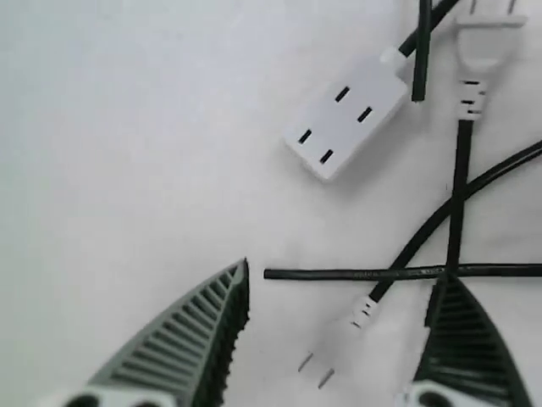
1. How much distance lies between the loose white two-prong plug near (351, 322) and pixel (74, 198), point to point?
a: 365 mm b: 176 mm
b
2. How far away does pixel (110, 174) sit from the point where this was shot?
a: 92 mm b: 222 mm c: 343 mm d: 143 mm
b
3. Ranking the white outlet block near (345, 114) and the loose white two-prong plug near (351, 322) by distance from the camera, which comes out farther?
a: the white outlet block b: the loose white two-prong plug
b
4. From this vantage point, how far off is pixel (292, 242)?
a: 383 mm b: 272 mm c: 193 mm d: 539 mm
c
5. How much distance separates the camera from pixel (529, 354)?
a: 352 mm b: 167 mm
b
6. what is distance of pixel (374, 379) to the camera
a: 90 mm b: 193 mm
b
